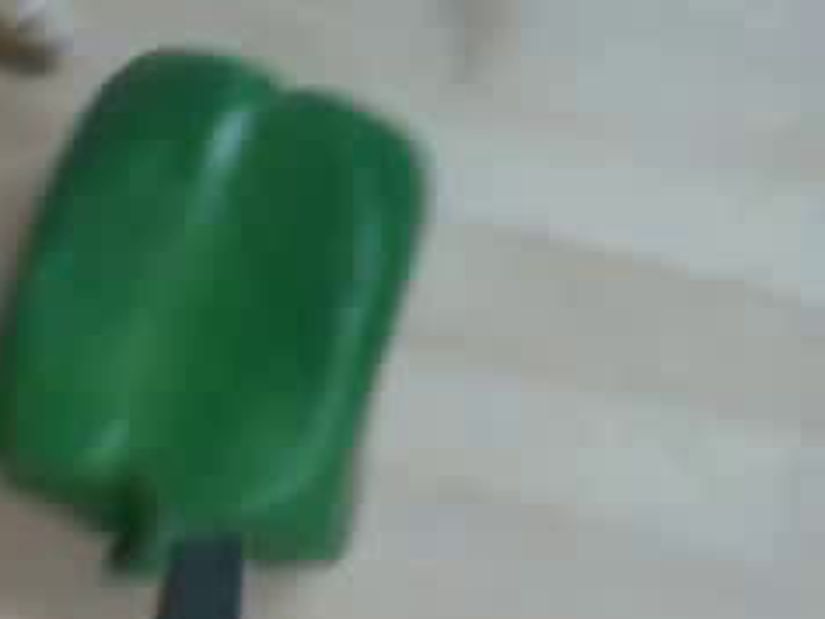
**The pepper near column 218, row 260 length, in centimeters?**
Tip to tip, the pepper near column 218, row 260 measures about 8.4 cm.

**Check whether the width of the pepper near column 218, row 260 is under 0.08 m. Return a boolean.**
True

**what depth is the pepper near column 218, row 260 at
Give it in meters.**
The z-distance from the camera to the pepper near column 218, row 260 is 0.327 m.

